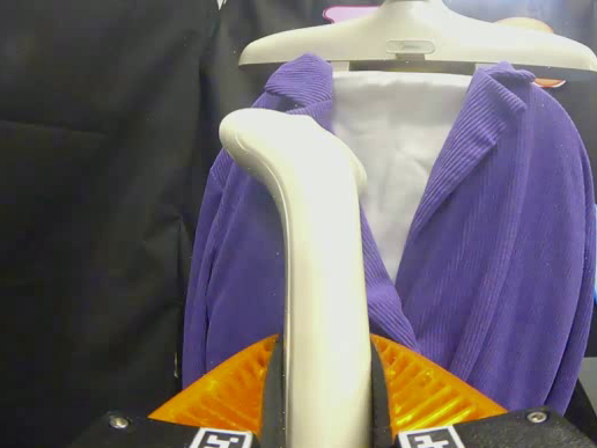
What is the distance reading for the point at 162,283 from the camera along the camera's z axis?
2.800ft

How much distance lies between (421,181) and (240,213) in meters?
0.161

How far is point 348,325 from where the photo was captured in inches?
4.72

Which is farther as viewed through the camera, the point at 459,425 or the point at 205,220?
the point at 205,220

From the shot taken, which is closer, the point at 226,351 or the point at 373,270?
the point at 373,270

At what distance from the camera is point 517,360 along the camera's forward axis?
0.834 ft

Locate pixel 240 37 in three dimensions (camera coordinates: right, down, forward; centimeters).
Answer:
(-19.1, -64.7, 102.4)

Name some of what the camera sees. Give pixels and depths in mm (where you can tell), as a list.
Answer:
- white panel [400,147]: 309 mm
- cream garment steamer [319,284]: 127 mm
- cream hanger [424,41]
- purple corduroy garment [496,239]: 257 mm

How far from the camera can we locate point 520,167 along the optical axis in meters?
0.250

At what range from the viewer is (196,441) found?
7.0 cm

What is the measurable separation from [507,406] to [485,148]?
9.84 inches

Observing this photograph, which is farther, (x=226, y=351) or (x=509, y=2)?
(x=509, y=2)

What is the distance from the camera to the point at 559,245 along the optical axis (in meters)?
0.248

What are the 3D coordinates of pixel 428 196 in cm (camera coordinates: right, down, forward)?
(9.6, -2.2, 26.9)

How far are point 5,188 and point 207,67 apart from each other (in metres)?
0.724

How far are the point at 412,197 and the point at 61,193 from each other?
2.321 ft

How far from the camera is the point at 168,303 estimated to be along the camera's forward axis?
34.11 inches

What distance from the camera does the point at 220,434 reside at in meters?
0.074
